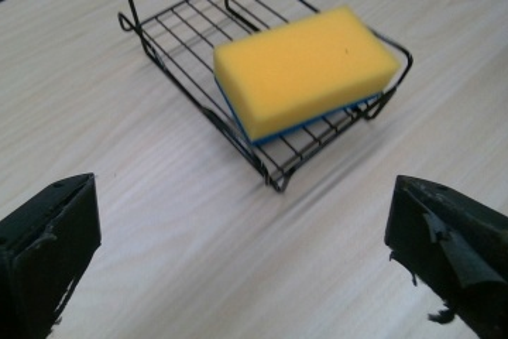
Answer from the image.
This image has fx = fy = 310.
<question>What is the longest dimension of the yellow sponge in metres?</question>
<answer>0.114</answer>
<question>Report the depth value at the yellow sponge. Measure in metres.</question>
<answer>0.205</answer>
